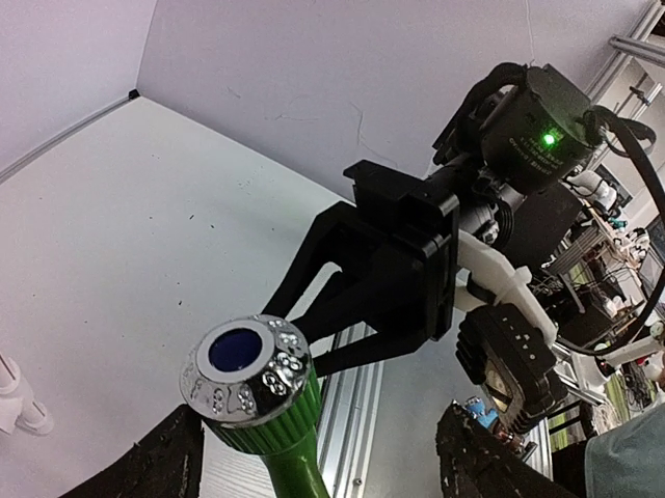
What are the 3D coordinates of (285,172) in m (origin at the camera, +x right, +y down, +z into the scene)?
(-0.098, -0.179, 0.891)

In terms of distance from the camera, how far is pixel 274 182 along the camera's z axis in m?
0.842

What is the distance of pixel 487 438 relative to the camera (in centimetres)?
7.1

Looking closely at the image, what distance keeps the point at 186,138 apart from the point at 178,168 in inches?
5.19

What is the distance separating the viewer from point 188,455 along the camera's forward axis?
80mm

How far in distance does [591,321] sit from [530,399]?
2.863 m

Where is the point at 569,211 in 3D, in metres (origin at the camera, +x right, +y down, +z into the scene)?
(1.241, -0.159, 1.483)

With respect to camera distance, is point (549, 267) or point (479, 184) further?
point (549, 267)

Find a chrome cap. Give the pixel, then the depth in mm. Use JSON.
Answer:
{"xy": [247, 374], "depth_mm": 88}

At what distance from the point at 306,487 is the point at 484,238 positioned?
0.530ft

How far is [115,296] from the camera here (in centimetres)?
47.6

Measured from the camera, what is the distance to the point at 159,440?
0.069 m

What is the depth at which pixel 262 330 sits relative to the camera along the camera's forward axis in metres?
0.099

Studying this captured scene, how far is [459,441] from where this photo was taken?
0.078 meters

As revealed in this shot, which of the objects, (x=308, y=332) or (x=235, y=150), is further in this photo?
(x=235, y=150)

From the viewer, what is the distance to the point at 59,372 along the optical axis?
36.0cm

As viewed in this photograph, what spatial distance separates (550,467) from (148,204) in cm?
103.5

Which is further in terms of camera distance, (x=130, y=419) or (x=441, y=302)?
(x=130, y=419)
